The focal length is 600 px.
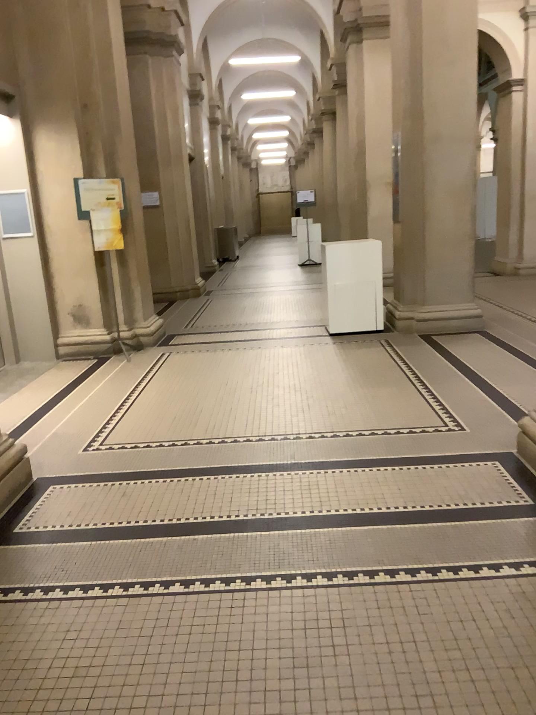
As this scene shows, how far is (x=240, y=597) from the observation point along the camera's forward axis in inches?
86.8

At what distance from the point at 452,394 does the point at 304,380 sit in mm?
1183

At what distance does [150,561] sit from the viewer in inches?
97.3

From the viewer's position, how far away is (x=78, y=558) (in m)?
2.52

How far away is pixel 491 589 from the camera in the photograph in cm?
216

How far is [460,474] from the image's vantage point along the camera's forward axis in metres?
3.09

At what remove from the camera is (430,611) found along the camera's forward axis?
2.08 metres

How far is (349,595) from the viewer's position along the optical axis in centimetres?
219

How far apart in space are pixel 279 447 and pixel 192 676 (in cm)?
184

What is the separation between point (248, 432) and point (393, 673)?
2.17 m

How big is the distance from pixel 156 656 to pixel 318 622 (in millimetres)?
552

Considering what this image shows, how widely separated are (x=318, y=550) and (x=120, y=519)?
0.98 metres

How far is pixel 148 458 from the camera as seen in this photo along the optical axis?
11.7ft

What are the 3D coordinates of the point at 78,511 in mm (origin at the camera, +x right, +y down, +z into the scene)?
(-941, 767, 2949)

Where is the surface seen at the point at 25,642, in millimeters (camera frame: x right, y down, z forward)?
(-845, 993, 2072)

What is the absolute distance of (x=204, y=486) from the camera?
3.15 m

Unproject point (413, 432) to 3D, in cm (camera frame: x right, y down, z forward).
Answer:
(89, 48, 370)
